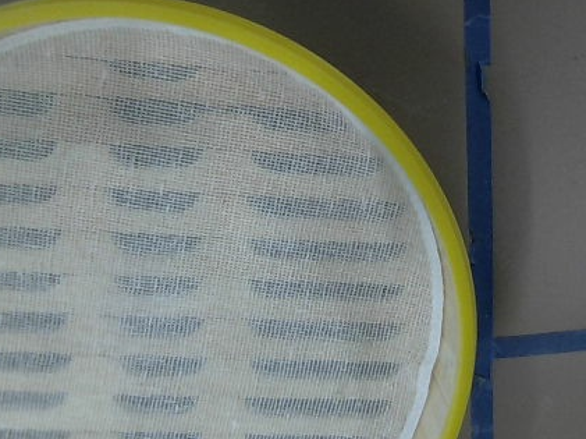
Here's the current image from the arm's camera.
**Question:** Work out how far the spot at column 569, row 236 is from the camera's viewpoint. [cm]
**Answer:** 25.8 cm.

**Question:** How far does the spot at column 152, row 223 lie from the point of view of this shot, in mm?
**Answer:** 234 mm.

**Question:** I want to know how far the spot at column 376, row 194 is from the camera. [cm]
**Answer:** 22.6 cm.

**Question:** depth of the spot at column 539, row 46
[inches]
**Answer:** 9.5 in.

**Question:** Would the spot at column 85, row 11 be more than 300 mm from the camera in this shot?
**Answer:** No.

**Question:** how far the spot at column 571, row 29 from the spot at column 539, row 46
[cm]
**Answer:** 1.4 cm.

